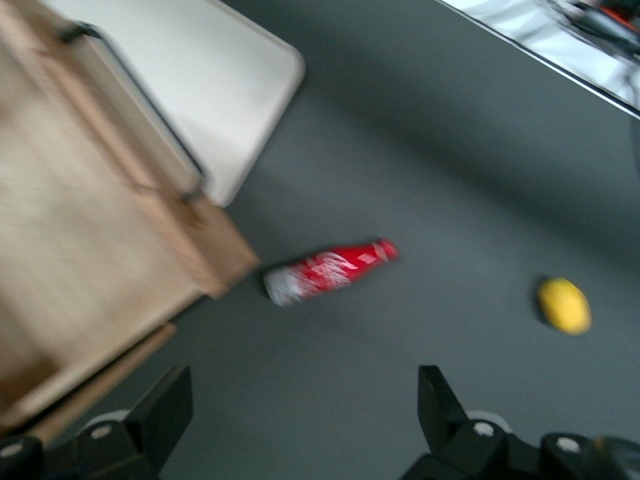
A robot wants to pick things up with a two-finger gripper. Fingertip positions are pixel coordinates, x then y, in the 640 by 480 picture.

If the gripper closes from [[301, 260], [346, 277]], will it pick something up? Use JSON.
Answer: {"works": false, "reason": "too_narrow"}

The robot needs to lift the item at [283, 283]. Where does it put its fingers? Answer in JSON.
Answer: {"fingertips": [[324, 244], [338, 288]]}

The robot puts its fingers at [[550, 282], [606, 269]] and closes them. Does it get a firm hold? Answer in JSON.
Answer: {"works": false, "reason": "finger_hits_object"}

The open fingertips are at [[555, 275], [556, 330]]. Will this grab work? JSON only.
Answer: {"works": true}

